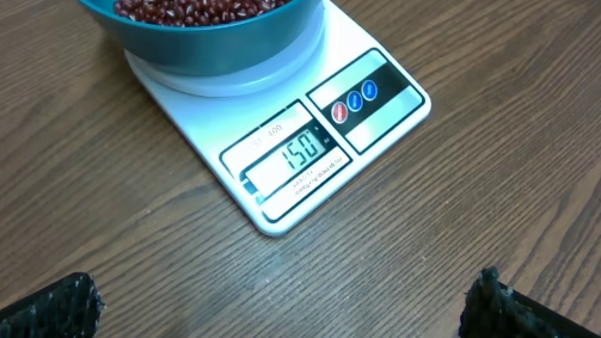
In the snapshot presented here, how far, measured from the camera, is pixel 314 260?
0.788 feet

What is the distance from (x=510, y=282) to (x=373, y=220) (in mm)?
91

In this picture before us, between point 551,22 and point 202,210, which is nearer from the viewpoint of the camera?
point 202,210

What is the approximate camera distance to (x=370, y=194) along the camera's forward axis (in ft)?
0.852

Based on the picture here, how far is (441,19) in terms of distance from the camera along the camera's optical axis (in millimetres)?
326

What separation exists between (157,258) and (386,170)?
0.522 ft

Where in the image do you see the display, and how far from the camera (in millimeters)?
(305, 152), 249 millimeters

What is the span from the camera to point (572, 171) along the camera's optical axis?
0.909ft

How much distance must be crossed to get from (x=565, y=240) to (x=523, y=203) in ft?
0.109

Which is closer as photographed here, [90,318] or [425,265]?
[90,318]

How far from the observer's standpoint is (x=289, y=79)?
26.4 centimetres

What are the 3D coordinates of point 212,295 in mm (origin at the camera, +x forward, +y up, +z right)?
(228, -74, -52)

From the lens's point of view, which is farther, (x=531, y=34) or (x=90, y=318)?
(x=531, y=34)

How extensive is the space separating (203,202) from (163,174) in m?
0.034

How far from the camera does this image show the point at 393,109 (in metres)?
0.268

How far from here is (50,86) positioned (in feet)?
0.911

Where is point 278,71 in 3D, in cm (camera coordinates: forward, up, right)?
(25.1, 6.4, -1.4)

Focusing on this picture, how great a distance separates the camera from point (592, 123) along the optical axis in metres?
0.294
